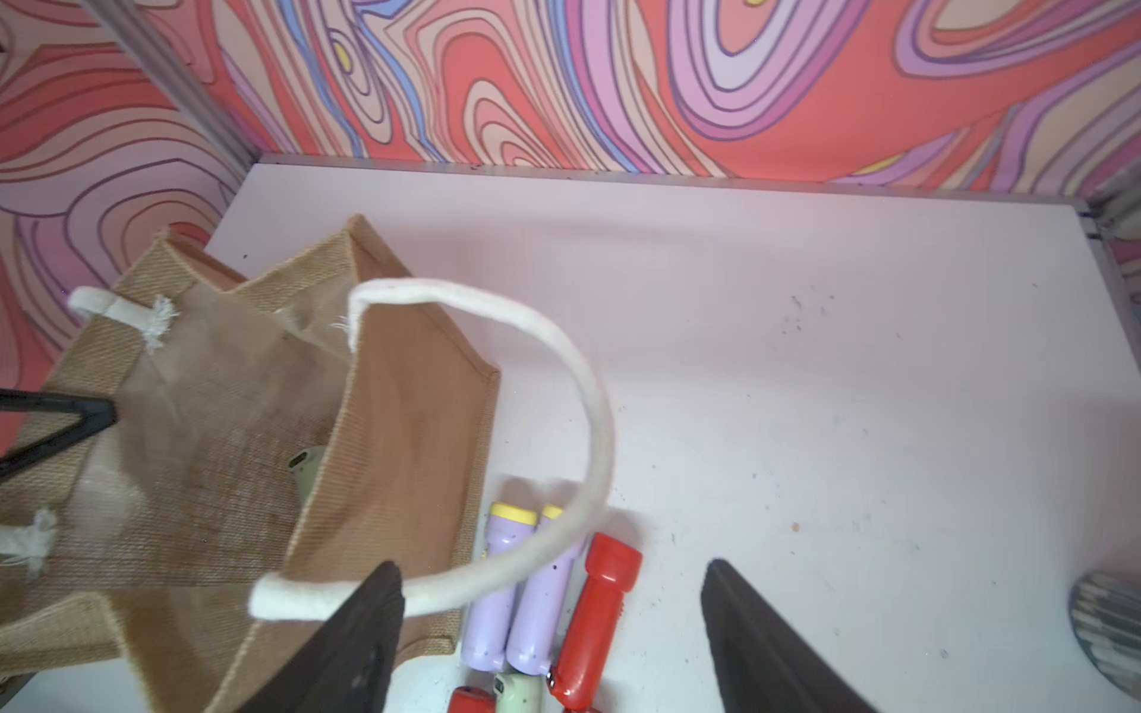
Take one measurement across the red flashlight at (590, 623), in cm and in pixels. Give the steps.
Physical size: about 3.6 cm
Opposite edges: (572, 617), (614, 631)
Size in the image = sqrt((614 - 572)^2 + (631 - 617)^2) = 44 px
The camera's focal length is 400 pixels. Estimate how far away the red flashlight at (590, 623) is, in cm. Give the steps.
Depth = focal length * physical size / size in the image = 400 * 3.6 / 44 = 32.7 cm
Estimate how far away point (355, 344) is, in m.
0.21
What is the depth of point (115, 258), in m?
0.53
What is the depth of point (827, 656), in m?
0.33
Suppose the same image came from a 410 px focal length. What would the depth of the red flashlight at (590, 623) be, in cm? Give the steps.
Depth = focal length * physical size / size in the image = 410 * 3.6 / 44 = 33.5 cm
